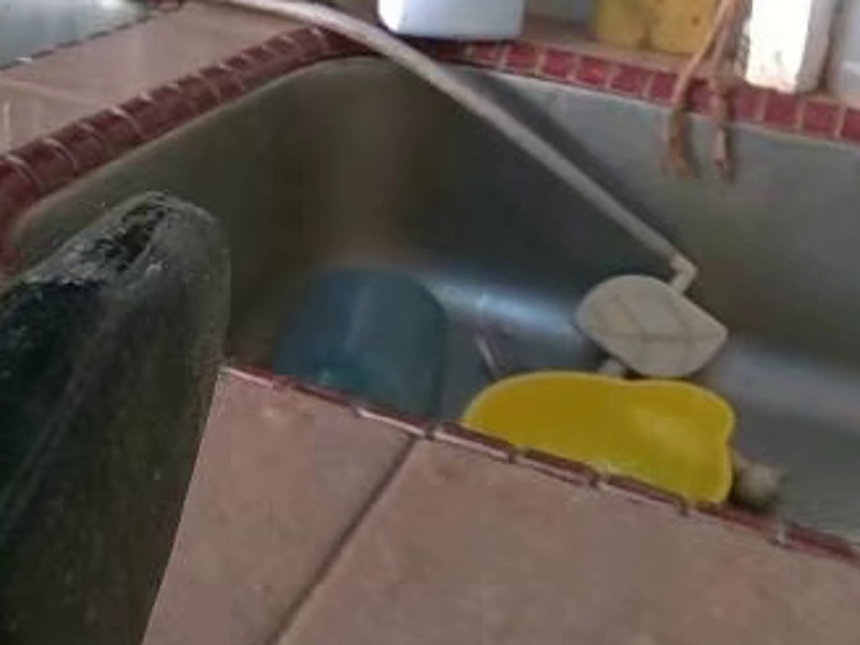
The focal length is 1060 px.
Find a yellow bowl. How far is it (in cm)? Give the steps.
Location: (654, 431)
Edges: (501, 382), (726, 452)
Size in pixels = sqrt((726 - 501)^2 + (452 - 382)^2) = 236 px
Real size: about 10.0 cm
Distance from the camera = focal length * real size / size in pixels = 1060 * 10.0 / 236 = 44.9 cm
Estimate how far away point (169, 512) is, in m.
0.08
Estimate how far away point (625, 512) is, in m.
0.23
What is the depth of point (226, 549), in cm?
20.9
